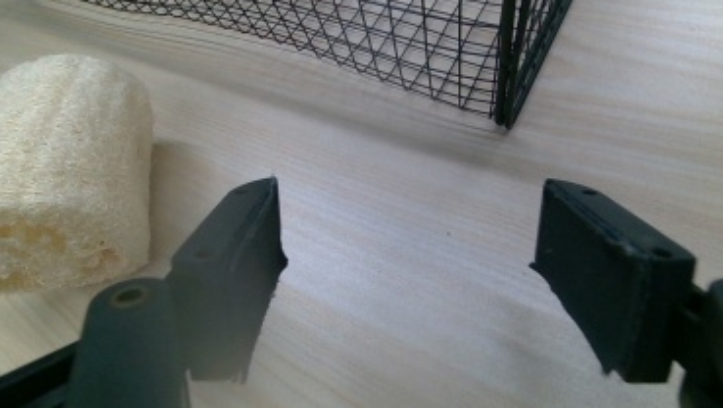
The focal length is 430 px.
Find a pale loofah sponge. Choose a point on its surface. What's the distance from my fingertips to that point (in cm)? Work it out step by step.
Where the fingertips would meet: at (405, 204), depth ~ 11.2 cm
Pale loofah sponge: at (55, 134), depth ~ 14.3 cm
Ahead = object depth - fingertip depth = 14.3 - 11.2 = 3.1 cm
Right of the fingertips ~ -11.6 cm
Down from the fingertips ~ -2.2 cm
Total distance = sqrt(ahead**2 + right**2 + down**2) = sqrt(3.1**2 + (-11.6)**2 + (-2.2)**2) = 12.2 cm
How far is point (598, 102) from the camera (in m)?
0.170
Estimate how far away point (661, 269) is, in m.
0.066
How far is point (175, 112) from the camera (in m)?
0.216
